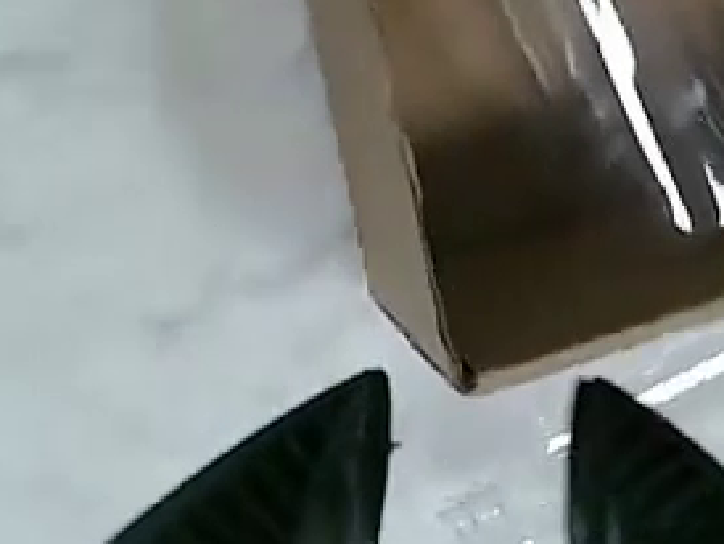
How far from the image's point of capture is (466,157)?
25.3 centimetres

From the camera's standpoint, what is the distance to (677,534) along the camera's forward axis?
11.0cm

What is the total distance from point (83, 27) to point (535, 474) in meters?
0.14

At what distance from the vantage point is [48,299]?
0.748 ft

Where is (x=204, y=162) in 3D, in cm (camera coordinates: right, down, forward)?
(-3.0, -2.1, 23.4)

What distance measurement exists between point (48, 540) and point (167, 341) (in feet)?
0.15

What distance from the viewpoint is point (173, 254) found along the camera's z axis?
23.5 cm

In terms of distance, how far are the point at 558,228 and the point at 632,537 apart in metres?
0.16

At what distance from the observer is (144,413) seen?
23.8 cm

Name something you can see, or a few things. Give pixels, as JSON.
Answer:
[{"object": "cardboard box", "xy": [453, 331]}]

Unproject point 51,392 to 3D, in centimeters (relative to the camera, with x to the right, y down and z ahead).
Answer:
(-5.8, 2.3, 23.1)

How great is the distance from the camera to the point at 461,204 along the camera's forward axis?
0.26 metres

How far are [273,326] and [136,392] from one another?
1.17 inches

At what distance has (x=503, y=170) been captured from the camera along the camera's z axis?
256mm

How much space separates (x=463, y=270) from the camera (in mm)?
251
